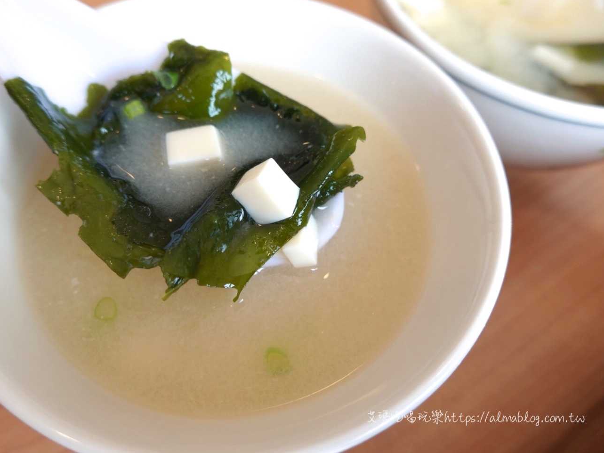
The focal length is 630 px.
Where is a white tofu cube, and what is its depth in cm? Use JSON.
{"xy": [267, 193], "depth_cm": 11.2}
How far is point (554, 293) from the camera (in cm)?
14.5
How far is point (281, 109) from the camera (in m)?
0.14
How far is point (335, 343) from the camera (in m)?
0.12
